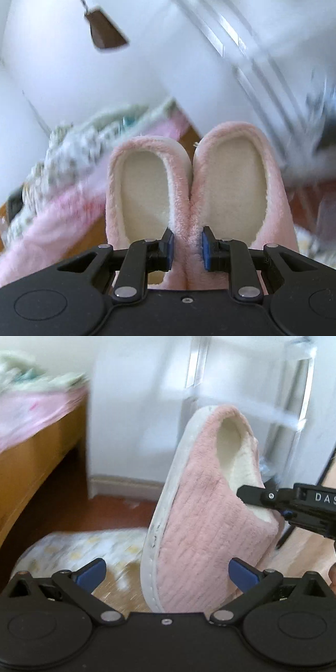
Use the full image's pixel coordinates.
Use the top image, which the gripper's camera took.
How far is point (x=90, y=224) from me, looking through this camera? Measure in millimetres. Digits only. Answer: 523
Depth to point (x=49, y=159), please. Measure in millimetres. Digits only. Answer: 595
Point (x=79, y=175) and point (x=208, y=119): which one is nearer to the camera? Answer: point (x=79, y=175)
Estimate how far point (x=257, y=117) lies from point (x=49, y=159) in the physical scene. Measure in millimetres. Digits only. Answer: 660
need distance point (x=208, y=119) to point (x=305, y=201)
Measure in millimetres. Digits only. Answer: 434
